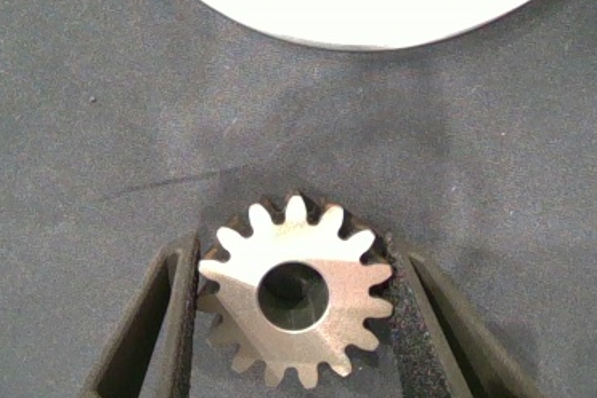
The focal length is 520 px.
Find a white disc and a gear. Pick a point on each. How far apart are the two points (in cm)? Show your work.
White disc: at (339, 13), depth ≈ 12.0 cm
Gear: at (294, 302), depth ≈ 12.4 cm
Difference across the image ≈ 6.8 cm
Depth difference = 12.4 − 12.0 = 0.4 cm
Distance = √(difference across the image² + depth difference²) = √(6.8² + 0.4²) = 6.8 cm
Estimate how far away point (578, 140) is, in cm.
12.8
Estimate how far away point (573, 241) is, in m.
0.133
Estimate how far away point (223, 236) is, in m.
0.111
